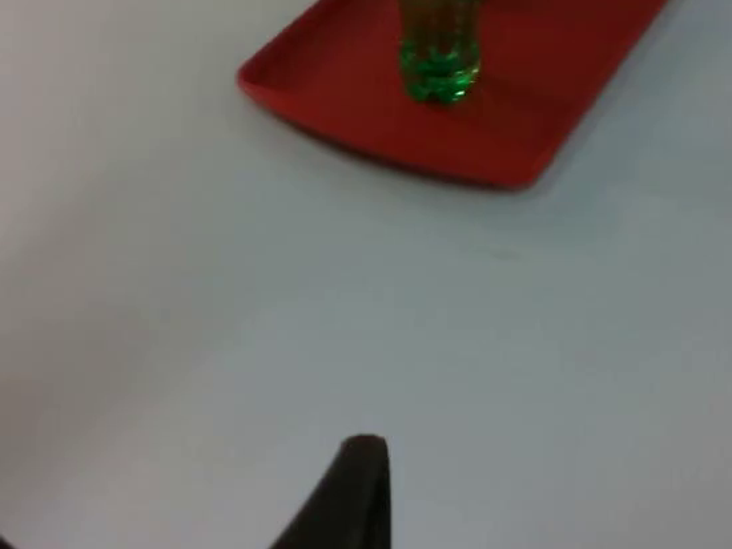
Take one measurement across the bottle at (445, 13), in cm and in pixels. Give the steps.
Physical size ≈ 5.3 cm
Endpoints: (401, 13), (477, 13)
Apparent size = 477 - 401 = 76 px
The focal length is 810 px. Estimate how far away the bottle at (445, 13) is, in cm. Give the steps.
Distance = focal length × physical size / apparent size = 810 × 5.3 / 76 = 56.5 cm
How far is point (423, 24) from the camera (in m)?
0.569
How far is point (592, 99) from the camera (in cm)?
59.5
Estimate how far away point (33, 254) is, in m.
0.528
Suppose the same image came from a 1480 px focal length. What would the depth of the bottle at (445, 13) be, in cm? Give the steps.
Distance = focal length × physical size / apparent size = 1480 × 5.3 / 76 = 103.2 cm
